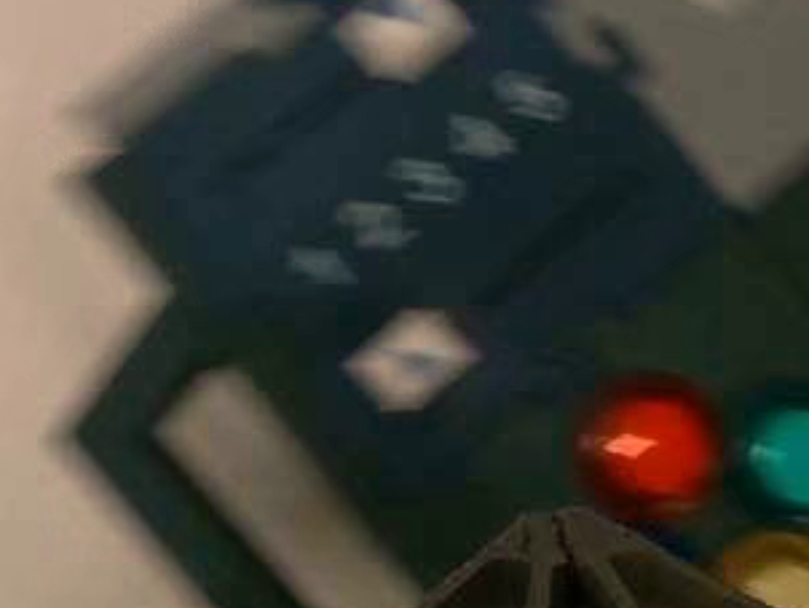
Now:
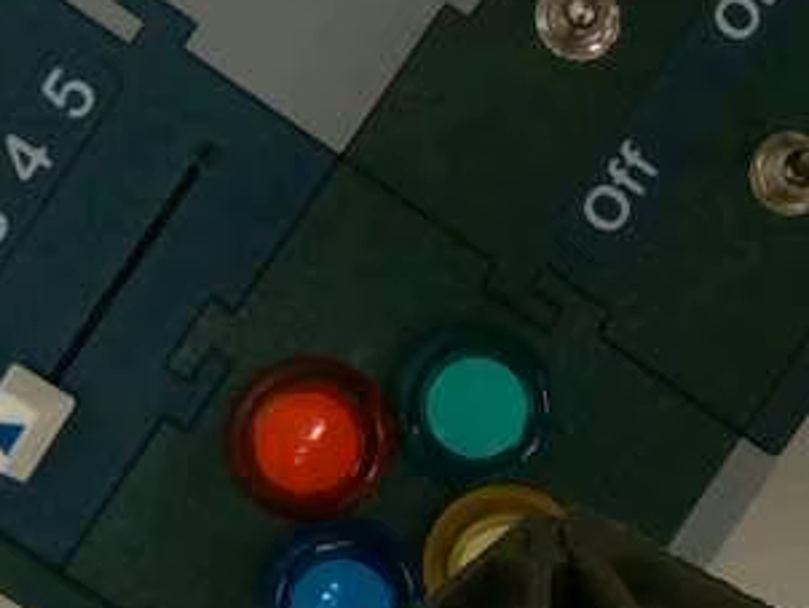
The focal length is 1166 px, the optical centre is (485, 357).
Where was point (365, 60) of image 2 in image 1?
[781, 141]
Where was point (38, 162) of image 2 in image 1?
[504, 147]
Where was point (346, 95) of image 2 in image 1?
[755, 164]
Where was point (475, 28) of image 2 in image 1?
out of view
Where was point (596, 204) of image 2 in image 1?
out of view
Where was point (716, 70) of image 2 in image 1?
out of view
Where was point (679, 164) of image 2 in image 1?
out of view
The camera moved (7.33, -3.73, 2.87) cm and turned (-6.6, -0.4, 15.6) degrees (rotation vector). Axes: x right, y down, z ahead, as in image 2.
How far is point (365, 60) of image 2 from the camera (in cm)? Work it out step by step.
Match in image 1: (781, 141)
Lens distortion: small
Without the rotation = (781, 141) rotated by (6.6, 0.4, -15.6) degrees = (709, -77)
Parallax in x = 709 - 365 = 344 px
Pixels from centre = 709 - 485 = 224 px
Depth = (focal length × move right - pixels from centre × move ahead) / parallax = (1166 × 7.33 - 224 × 2.87) / 344 = (8546.78 - 642.88) / 344 = 7903.9 / 344 = 23.0 cm
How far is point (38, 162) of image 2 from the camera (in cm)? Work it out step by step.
Match in image 1: (504, 147)
Lens distortion: small
Without the rotation = (504, 147) rotated by (6.6, 0.4, -15.6) degrees = (435, 8)
Parallax in x = 435 - 38 = 397 px
Pixels from centre = 435 - 485 = -50 px
Depth = (focal length × move right - pixels from centre × move ahead) / parallax = (1166 × 7.33 - (-50) × 2.87) / 397 = (8546.78 - (-143.5)) / 397 = 8690.28 / 397 = 21.9 cm
